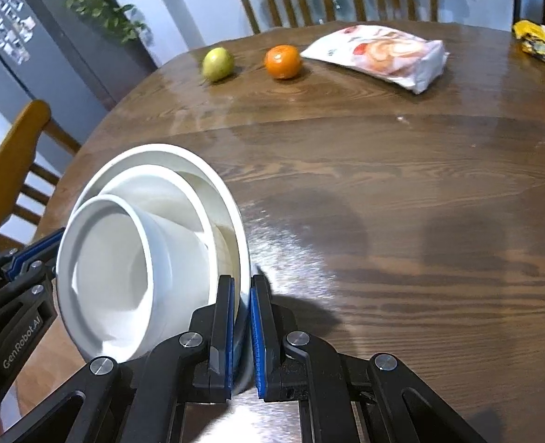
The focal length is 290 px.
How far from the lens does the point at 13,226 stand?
3.598ft

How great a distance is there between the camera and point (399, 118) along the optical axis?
32.8 centimetres

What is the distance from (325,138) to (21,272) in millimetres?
332

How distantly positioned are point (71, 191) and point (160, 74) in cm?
34.9

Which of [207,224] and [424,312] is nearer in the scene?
[207,224]

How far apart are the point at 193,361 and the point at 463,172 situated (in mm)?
320

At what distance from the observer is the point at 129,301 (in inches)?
6.06

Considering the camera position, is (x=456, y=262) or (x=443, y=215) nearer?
(x=456, y=262)

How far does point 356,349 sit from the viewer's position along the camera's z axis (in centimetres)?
21.5

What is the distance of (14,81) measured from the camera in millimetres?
854

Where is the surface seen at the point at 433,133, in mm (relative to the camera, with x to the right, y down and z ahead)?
(203, -104, 303)

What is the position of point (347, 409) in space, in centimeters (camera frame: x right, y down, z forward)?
(1.9, 4.3, 5.5)

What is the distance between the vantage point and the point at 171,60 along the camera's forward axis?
60.6cm

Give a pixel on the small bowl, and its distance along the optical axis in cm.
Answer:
(108, 277), 14.8 cm

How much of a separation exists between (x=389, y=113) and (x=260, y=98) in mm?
195

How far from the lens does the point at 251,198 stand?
319mm

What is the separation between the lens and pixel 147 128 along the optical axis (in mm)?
459

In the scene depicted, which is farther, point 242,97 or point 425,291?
point 242,97
